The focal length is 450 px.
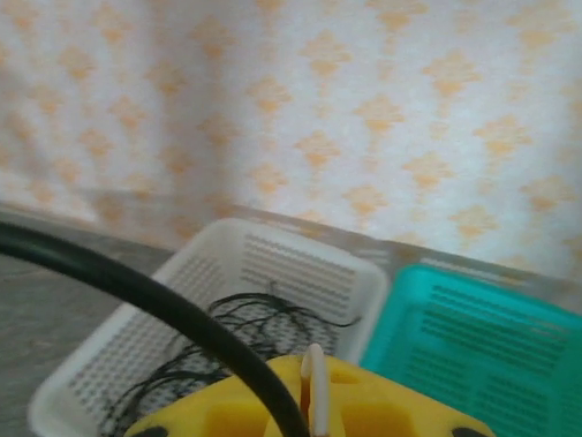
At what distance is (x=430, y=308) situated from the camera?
1.954 feet

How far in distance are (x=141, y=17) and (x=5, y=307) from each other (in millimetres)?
442

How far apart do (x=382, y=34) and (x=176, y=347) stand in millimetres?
449

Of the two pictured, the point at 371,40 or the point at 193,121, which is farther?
the point at 193,121

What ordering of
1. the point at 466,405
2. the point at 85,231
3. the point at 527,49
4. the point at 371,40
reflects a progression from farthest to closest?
the point at 85,231, the point at 466,405, the point at 371,40, the point at 527,49

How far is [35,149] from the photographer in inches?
29.79

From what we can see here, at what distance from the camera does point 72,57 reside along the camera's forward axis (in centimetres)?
62.7

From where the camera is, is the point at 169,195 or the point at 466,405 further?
the point at 169,195

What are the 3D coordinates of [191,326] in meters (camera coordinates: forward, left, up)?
(0.050, 0.011, -0.012)

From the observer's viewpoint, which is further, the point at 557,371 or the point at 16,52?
the point at 16,52

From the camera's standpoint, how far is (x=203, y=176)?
2.220ft

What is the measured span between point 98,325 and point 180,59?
375 millimetres

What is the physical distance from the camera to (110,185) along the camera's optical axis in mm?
749

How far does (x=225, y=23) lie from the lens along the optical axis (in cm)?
53.0

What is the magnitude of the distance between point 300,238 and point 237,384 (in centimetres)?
54.6

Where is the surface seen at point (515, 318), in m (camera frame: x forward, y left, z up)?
(0.552, -0.280, -0.125)

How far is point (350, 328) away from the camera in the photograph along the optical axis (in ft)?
1.97

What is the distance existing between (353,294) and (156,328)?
0.25 metres

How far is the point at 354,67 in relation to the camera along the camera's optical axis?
1.678 ft

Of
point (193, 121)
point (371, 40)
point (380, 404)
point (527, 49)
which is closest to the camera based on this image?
point (380, 404)

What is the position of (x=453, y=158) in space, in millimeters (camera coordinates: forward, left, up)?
(535, -196, 72)

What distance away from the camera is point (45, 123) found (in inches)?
28.19

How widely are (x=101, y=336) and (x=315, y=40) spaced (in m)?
0.40
